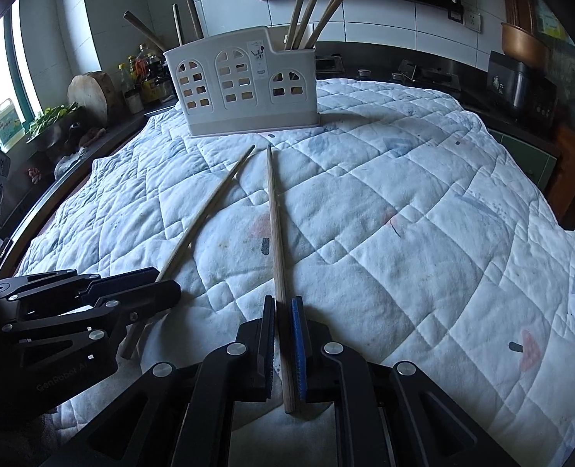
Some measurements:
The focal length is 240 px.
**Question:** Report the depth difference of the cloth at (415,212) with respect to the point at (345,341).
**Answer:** The front-to-back separation from the point at (345,341) back to the cloth at (415,212) is 5.8 cm.

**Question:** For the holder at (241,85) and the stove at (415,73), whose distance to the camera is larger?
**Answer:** In this photo, of the holder at (241,85) and the stove at (415,73), the more distant one is the stove.

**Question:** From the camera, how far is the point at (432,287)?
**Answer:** The scene depth at the point at (432,287) is 12.3 cm.

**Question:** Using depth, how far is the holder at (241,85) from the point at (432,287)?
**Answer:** The distance from the holder at (241,85) to the point at (432,287) is 28.8 cm.

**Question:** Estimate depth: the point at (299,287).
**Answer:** Relative to the camera, the point at (299,287) sits at a depth of 13.5 cm.

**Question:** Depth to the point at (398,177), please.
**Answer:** Measured from the camera, the point at (398,177) is 19.9 cm away.

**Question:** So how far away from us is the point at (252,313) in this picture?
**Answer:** The distance from the camera to the point at (252,313) is 12.6 cm.

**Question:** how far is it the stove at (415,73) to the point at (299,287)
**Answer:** Measured point to point, the stove at (415,73) and the point at (299,287) are 86.0 cm apart.

